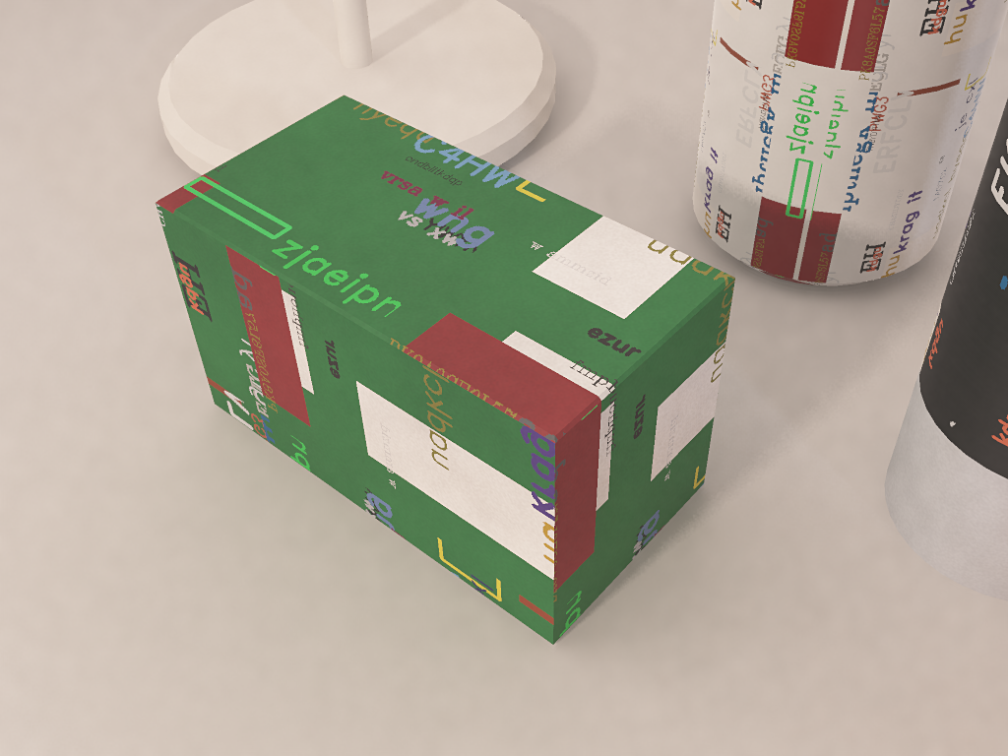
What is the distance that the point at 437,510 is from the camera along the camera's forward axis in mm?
267

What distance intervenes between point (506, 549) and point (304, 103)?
0.221 metres

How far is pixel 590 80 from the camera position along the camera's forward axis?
1.483 feet

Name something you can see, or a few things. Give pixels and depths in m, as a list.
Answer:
- box [455, 350]: 0.235 m

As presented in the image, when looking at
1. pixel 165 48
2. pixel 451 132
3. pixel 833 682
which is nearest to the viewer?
pixel 833 682

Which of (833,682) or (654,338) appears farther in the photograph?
(833,682)

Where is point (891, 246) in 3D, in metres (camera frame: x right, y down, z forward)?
(0.118, -0.040, 0.342)

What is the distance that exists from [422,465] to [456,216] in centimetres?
6.0

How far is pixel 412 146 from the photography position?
0.290 m

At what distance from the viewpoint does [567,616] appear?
0.265 metres

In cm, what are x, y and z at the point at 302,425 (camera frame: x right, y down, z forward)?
(-5.2, 1.2, 29.3)

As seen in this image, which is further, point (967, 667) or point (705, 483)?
point (705, 483)

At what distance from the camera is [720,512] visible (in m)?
0.294

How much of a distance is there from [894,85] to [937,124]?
0.90 inches

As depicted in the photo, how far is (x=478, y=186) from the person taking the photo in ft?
0.907

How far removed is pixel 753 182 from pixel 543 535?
150 millimetres

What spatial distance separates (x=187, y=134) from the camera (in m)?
0.401

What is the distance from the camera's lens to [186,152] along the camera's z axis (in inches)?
15.78
